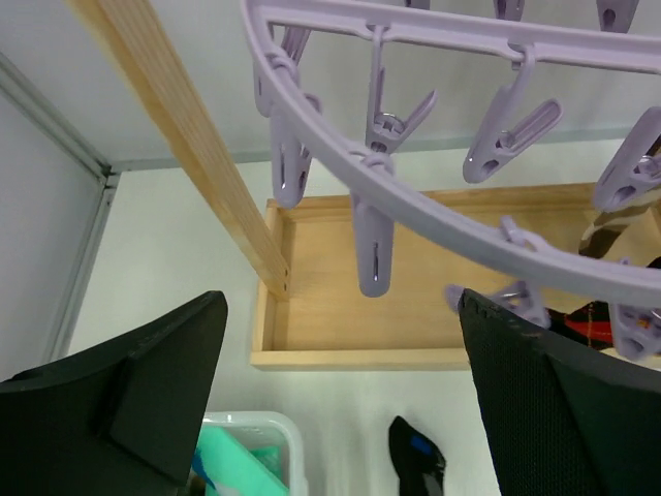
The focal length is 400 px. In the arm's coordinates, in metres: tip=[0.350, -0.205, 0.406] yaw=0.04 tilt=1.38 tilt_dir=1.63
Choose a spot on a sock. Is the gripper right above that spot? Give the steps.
Sock: at (418, 462)
Where the gripper would land: (370, 420)
Gap right in the image ≈ 0.053 m
Gap up in the image ≈ -0.046 m
Image right, in the arm's axes = (cos(yaw), sin(yaw)) = (cos(0.04), sin(0.04)) = (0.999, 0.040)
Image up, in the arm's axes = (-sin(yaw), cos(yaw)) = (-0.040, 0.999)
Move = gap right · image right + gap up · image up = 0.053 · (0.999, 0.040) + (-0.046) · (-0.040, 0.999) = (0.055, -0.044) m
Target = tip + move = (0.350, -0.205) + (0.055, -0.044) = (0.405, -0.249) m
Length of the move = √(0.055² + (-0.044)²) = 0.070 m
Lined up (within 0.02 m)? 0.070 ≥ 0.02, so no
